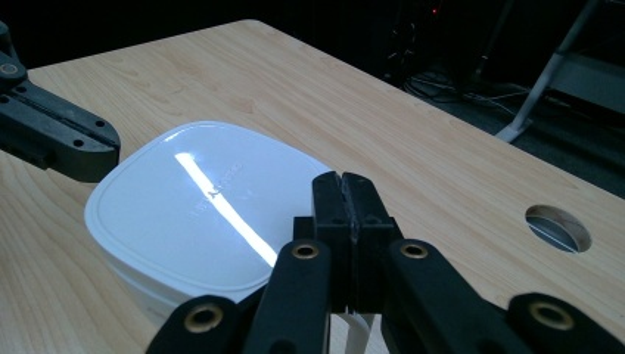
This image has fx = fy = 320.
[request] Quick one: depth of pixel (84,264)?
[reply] Roughly 220 mm.
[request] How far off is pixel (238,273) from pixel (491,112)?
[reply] Roughly 1834 mm.
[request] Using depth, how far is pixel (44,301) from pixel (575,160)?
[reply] Roughly 1762 mm.
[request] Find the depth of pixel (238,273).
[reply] Roughly 84 mm.
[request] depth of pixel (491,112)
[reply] Roughly 1623 mm.
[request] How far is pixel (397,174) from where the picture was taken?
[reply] Roughly 304 mm.
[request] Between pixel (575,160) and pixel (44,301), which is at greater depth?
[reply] Pixel (575,160).
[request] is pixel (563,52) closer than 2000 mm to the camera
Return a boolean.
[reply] True
